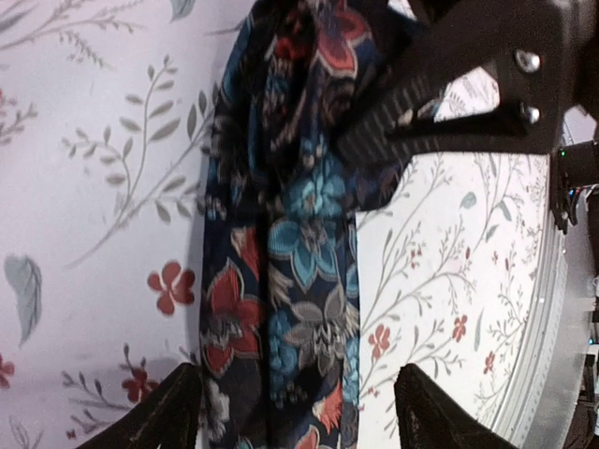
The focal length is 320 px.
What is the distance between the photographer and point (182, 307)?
0.098 meters

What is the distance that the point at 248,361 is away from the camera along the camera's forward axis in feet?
0.313

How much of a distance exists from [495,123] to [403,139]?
35mm

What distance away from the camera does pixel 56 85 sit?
0.265 ft

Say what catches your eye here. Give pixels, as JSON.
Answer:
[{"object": "tie", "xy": [291, 271]}]

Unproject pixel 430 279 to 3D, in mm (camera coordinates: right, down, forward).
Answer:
(73, 32, 162)

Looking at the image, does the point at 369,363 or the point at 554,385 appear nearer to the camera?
the point at 369,363

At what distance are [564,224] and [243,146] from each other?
43.3 centimetres

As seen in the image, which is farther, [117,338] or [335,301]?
[335,301]

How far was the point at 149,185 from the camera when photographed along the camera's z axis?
9.6cm

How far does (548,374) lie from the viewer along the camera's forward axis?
11.25 inches

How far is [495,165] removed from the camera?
226 mm

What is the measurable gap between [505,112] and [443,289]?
4.37 inches

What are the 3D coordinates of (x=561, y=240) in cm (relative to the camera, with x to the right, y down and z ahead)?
(35.7, 2.8, 32.9)

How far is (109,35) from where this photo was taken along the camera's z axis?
9.1 centimetres

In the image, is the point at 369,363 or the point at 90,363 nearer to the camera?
the point at 90,363

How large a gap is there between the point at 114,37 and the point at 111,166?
2.01 inches

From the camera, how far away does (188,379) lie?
0.280ft
